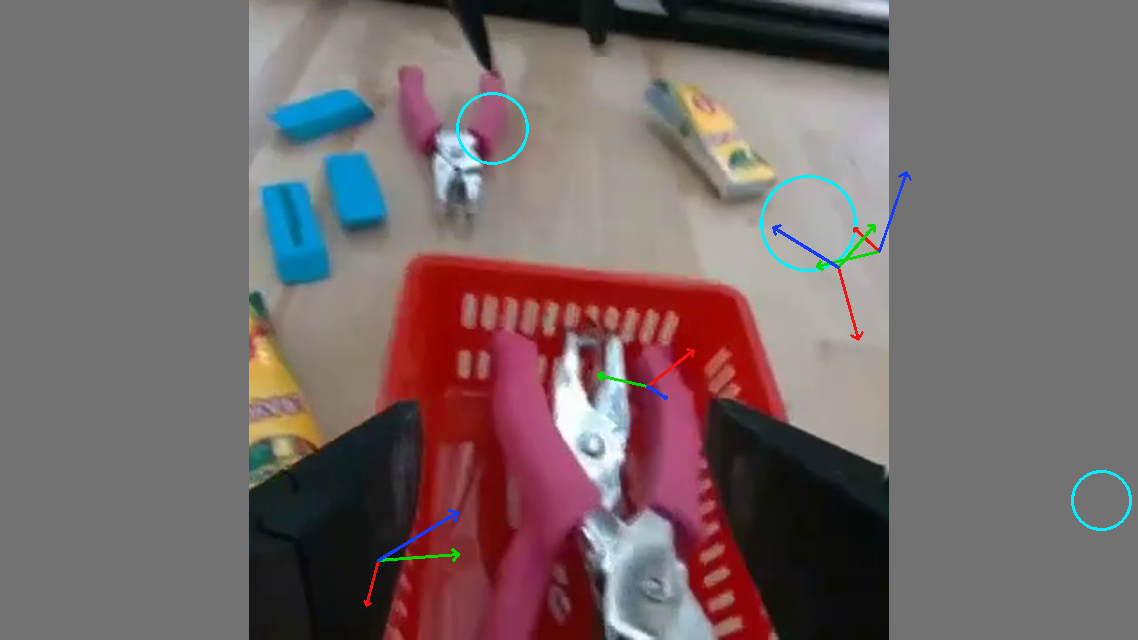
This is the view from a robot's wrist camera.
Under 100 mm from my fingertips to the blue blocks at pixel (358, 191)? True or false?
false
